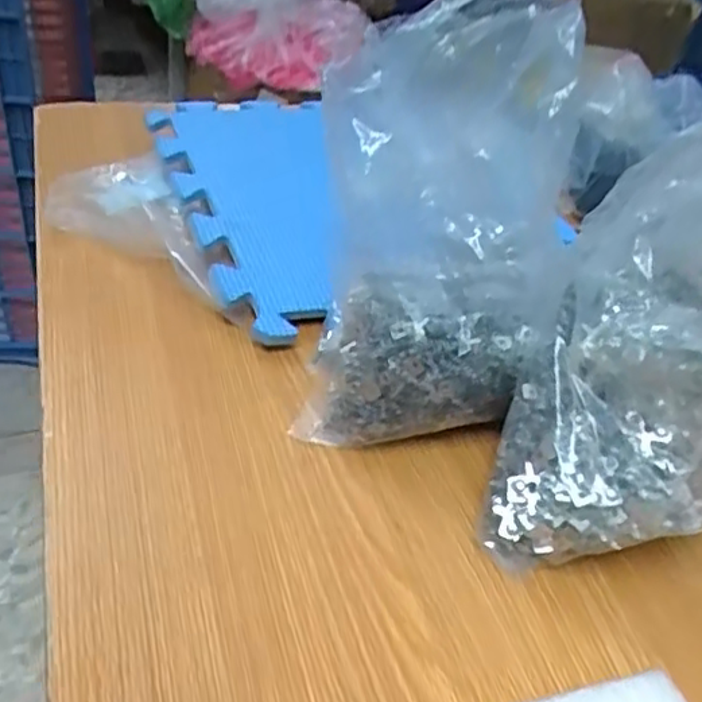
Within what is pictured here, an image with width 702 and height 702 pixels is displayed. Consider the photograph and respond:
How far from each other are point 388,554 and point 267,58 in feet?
6.005

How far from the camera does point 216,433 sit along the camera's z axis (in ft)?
1.270

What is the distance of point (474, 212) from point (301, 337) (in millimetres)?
141

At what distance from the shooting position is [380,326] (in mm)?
375

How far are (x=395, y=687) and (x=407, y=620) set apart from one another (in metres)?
0.031

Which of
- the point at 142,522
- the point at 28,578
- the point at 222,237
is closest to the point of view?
the point at 142,522

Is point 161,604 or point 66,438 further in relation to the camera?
point 66,438

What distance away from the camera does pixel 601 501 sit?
32.8cm

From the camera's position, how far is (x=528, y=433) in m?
0.354

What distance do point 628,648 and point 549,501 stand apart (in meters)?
0.073

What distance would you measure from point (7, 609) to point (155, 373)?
888 millimetres

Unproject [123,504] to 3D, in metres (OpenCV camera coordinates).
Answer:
(-0.108, 0.073, 0.353)

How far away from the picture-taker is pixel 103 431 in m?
0.390

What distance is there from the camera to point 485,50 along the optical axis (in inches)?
14.75

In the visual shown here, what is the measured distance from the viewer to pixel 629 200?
0.354 meters

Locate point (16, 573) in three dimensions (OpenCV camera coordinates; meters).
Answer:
(-0.527, 0.351, 1.167)

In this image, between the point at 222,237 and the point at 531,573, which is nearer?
the point at 531,573

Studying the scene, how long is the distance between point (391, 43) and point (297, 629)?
0.267 m

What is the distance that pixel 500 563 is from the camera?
35.4 cm

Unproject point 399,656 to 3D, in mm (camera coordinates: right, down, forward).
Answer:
(20, 126, 309)

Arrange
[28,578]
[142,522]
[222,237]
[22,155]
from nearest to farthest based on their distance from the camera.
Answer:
[142,522] < [222,237] < [28,578] < [22,155]

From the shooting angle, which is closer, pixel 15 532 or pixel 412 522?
pixel 412 522

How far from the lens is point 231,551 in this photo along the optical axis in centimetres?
33.5
